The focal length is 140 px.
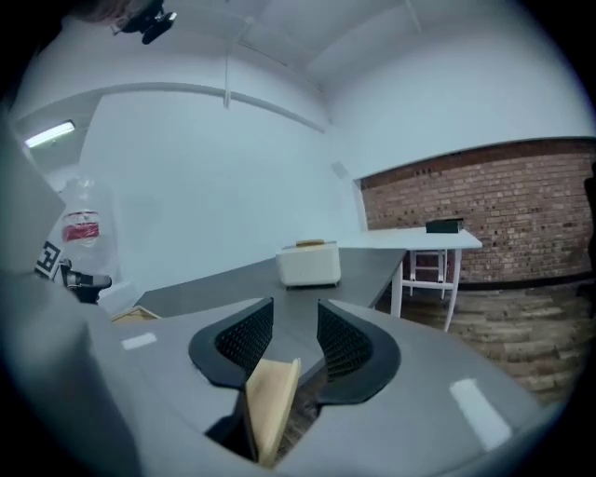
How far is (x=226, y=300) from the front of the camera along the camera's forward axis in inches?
16.39

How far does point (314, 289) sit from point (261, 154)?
104.9 centimetres

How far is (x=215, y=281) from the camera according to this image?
0.61 meters

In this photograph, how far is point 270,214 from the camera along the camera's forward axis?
1.02 metres

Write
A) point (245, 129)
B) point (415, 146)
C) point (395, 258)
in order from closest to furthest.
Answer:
point (395, 258) < point (245, 129) < point (415, 146)

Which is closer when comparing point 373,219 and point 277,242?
point 277,242

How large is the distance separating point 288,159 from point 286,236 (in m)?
0.69

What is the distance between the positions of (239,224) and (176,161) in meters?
0.56

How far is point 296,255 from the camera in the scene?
42.1 cm

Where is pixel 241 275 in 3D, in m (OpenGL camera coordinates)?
(-0.296, -0.203, -0.684)

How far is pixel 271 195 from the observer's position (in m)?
1.04

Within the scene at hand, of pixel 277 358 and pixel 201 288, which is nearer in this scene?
pixel 277 358

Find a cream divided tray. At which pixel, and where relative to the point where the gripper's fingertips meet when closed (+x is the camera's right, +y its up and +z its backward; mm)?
(309, 265), offset (39, -34, -310)

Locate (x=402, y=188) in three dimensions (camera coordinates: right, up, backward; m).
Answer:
(1.146, 0.524, -1.304)

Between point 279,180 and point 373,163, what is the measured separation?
1.09 meters

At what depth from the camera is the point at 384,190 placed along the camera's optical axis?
1.47 metres

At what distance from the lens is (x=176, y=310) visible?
34.5 centimetres

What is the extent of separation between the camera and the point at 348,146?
4.979ft
